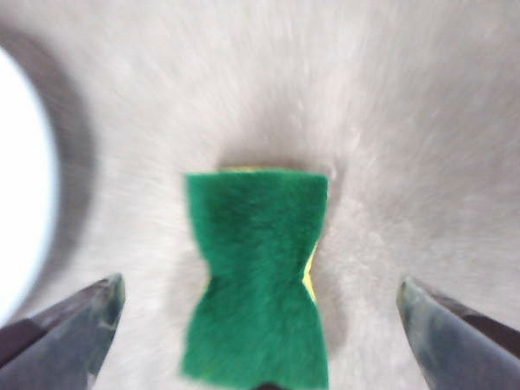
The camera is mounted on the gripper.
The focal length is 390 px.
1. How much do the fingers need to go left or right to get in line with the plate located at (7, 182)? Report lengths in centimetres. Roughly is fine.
left 14 centimetres
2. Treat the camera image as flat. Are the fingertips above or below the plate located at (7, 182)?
below
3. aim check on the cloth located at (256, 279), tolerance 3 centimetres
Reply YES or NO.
YES
